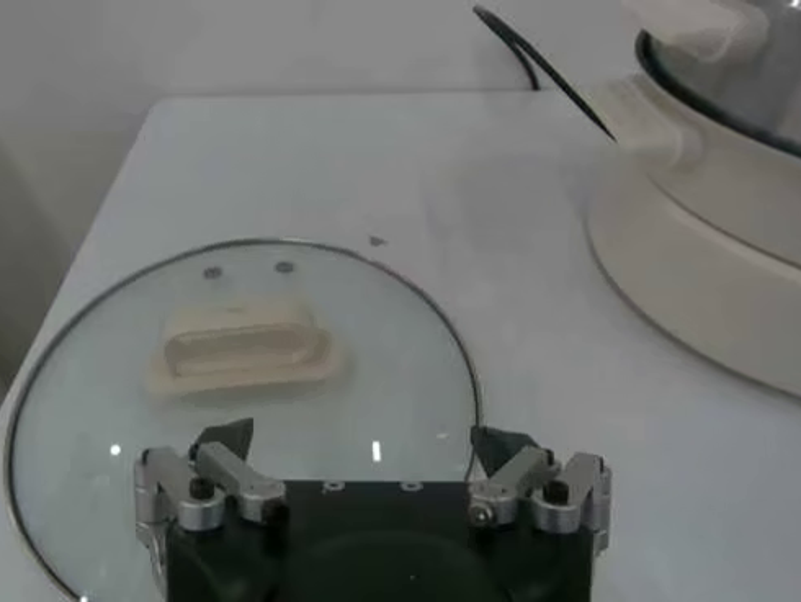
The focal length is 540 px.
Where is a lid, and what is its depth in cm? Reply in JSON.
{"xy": [358, 393], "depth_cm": 33.5}
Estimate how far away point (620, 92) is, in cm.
34.4
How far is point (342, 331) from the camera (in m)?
0.369
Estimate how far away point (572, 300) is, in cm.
39.5
